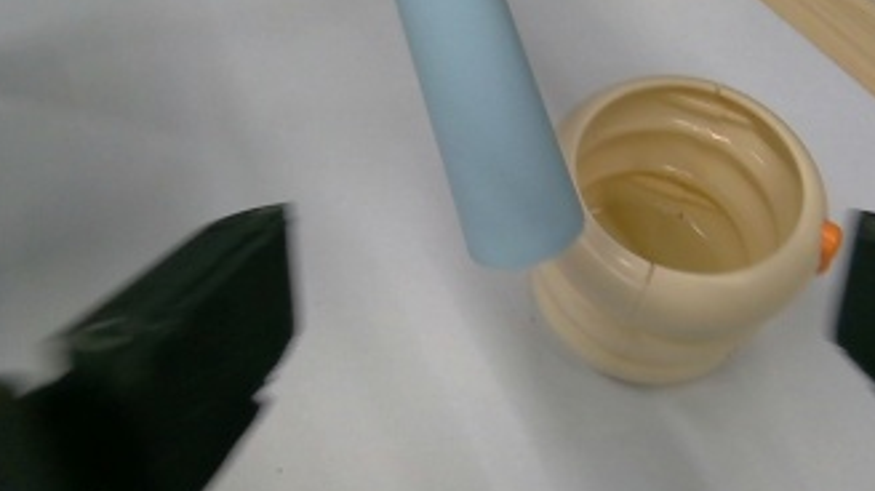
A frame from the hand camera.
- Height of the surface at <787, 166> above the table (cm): 9.3
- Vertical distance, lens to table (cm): 26.8
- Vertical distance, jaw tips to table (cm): 16.9
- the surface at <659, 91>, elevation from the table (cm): 9.7
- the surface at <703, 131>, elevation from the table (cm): 8.0
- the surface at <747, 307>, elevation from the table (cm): 9.0
